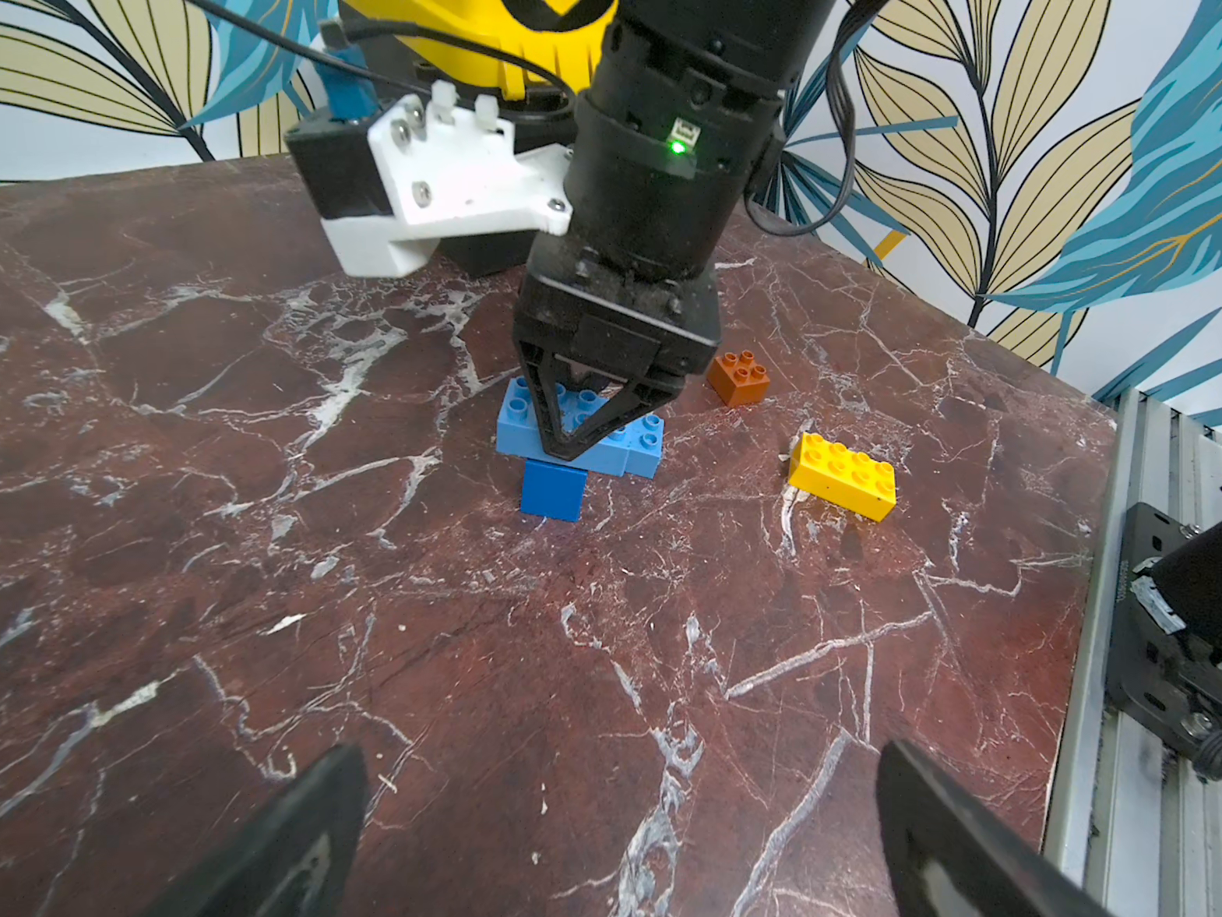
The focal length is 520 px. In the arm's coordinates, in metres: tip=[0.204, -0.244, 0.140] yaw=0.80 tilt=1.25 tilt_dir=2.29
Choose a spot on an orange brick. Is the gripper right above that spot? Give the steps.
Orange brick: pixel (739, 378)
Going straight down, the gripper lands at: (533, 881)
Gap right in the picture ≈ 0.116 m
Gap up in the picture ≈ 0.272 m
Picture right, in the arm's axes = (cos(yaw), sin(yaw)) = (cos(0.80), sin(0.80)) = (0.697, 0.717)
Picture up, in the arm's axes = (-sin(yaw), cos(yaw)) = (-0.717, 0.697)
Move = gap right · picture right + gap up · picture up = 0.116 · (0.697, 0.717) + 0.272 · (-0.717, 0.697) = (-0.114, 0.273) m
Goal = tip + move = (0.204, -0.244) + (-0.114, 0.273) = (0.090, 0.029) m
Length of the move = √((-0.114)² + 0.273²) = 0.296 m
Lined up (within 0.02 m)? 0.296 ≥ 0.02, so no
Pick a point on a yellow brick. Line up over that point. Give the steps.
Yellow brick: pixel (832, 472)
Going straight down, the gripper lands at: (533, 881)
Gap right in the picture ≈ 0.168 m
Gap up in the picture ≈ 0.198 m
Picture right, in the arm's axes = (cos(yaw), sin(yaw)) = (cos(0.80), sin(0.80)) = (0.697, 0.717)
Picture up, in the arm's axes = (-sin(yaw), cos(yaw)) = (-0.717, 0.697)
Move = gap right · picture right + gap up · picture up = 0.168 · (0.697, 0.717) + 0.198 · (-0.717, 0.697) = (-0.025, 0.258) m
Goal = tip + move = (0.204, -0.244) + (-0.025, 0.258) = (0.179, 0.014) m
Length of the move = √((-0.025)² + 0.258²) = 0.259 m
Already lined up (within 0.02 m)? 0.259 ≥ 0.02, so no
